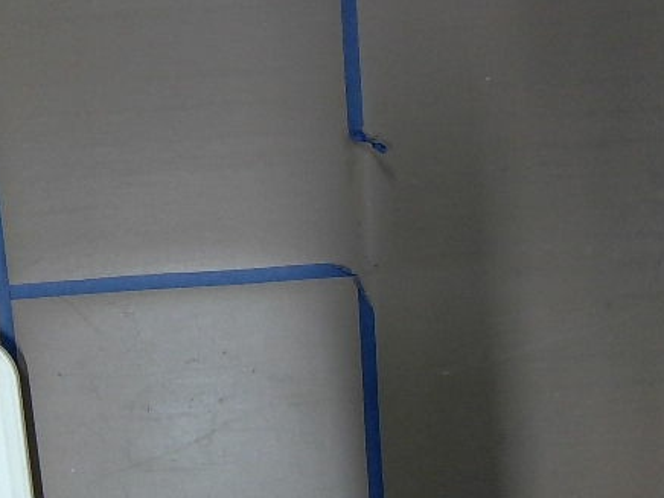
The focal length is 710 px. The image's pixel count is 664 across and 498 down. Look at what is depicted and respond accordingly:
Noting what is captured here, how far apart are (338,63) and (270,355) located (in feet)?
0.640

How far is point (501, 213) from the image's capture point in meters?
0.464

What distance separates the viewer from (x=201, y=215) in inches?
18.14

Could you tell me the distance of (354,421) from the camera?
0.473m

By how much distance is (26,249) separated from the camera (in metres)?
0.460

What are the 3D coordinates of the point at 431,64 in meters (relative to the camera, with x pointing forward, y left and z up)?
(0.456, -0.063, 0.117)

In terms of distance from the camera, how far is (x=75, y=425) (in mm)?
470

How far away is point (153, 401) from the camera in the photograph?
0.469 m

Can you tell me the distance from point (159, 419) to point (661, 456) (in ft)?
1.122

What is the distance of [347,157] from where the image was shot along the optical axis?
45.9 centimetres

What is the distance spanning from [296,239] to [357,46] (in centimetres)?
12.9

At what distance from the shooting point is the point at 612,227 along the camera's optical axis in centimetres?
46.6

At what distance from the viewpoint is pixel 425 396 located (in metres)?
0.472

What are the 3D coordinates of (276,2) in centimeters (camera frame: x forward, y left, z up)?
(45.1, 3.5, 15.5)

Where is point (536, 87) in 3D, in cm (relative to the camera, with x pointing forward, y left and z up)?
(45.8, -13.0, 10.3)

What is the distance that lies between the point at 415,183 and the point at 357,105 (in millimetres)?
62

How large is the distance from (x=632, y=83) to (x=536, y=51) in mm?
65

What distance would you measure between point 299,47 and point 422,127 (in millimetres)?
93
